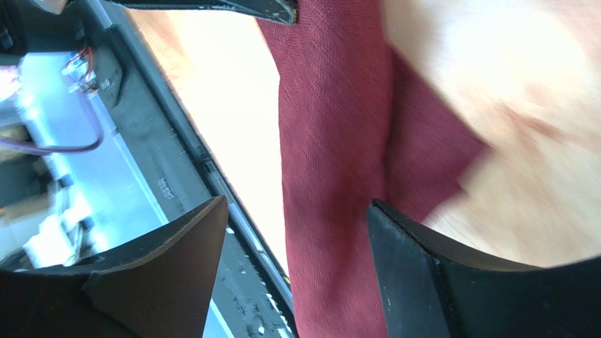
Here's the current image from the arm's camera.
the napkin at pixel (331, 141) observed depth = 0.140 m
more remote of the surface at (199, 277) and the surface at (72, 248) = The surface at (72, 248)
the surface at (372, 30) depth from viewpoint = 0.129 m
